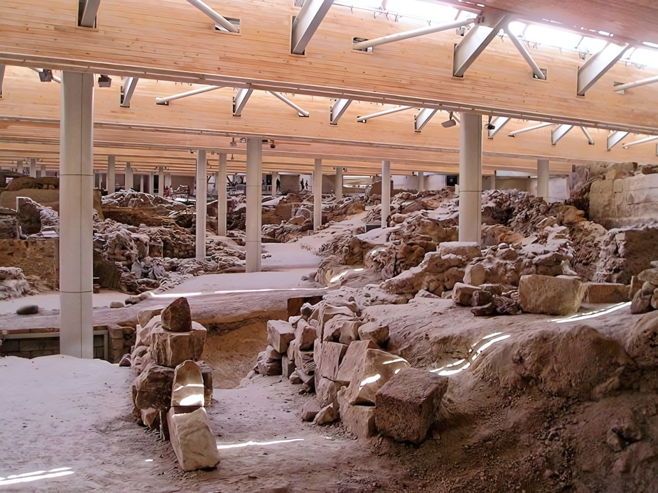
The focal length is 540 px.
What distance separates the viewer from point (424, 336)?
22.7 ft

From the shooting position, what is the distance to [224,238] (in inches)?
976

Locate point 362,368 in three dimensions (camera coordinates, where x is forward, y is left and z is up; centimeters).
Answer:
(603, -37, -138)

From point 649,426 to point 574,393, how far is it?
64cm

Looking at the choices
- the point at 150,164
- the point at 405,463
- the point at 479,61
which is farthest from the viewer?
the point at 150,164

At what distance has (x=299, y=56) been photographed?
970cm

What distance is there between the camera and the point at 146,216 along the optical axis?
26.7 metres

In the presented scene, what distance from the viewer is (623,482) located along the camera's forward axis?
3968mm

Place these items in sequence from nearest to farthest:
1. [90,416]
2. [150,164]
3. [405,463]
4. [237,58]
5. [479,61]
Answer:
[405,463], [90,416], [237,58], [479,61], [150,164]

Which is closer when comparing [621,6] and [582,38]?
[621,6]

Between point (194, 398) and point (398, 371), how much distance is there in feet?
6.97

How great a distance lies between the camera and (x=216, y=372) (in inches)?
450

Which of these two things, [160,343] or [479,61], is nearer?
[160,343]

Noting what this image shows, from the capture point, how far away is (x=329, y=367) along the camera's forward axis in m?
7.21

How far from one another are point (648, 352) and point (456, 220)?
39.9ft

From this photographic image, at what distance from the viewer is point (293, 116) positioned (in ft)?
49.9

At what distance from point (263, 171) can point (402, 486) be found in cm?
3458

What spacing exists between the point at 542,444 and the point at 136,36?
835cm

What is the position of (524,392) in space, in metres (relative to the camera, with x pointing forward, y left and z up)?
(4.98, -1.81, -1.36)

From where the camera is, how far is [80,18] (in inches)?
337

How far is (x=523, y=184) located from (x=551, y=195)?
2410 millimetres

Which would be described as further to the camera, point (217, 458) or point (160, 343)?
point (160, 343)

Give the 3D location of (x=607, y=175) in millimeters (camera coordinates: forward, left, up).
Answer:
(13849, -7179, 1828)
